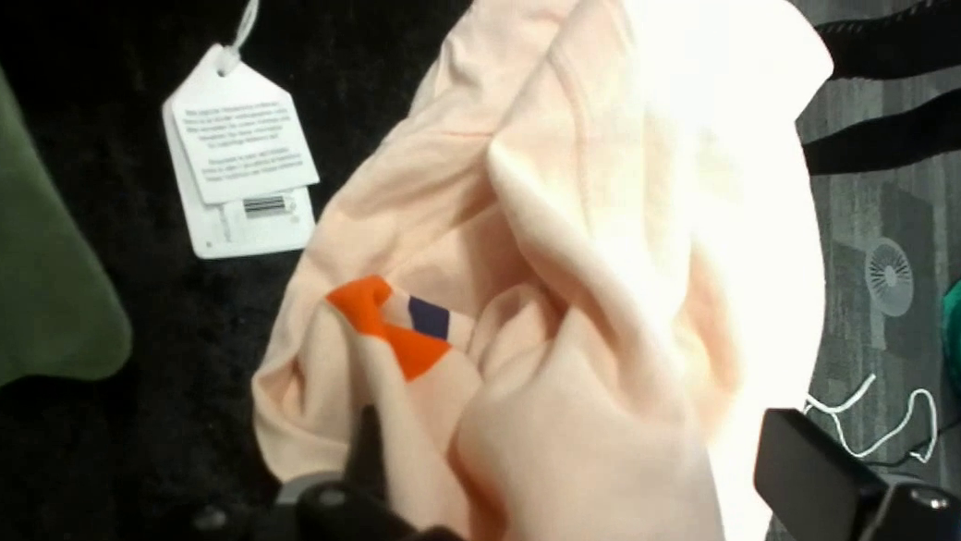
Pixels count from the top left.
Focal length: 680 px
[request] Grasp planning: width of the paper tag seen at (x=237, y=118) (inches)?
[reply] Just about 1.3 in.
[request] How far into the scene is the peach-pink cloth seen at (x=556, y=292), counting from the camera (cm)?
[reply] Roughly 16.0 cm from the viewpoint.
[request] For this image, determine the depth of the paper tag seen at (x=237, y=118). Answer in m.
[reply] Its depth is about 0.179 m.
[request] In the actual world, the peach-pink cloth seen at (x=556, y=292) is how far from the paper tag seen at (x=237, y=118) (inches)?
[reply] About 3.8 in apart.
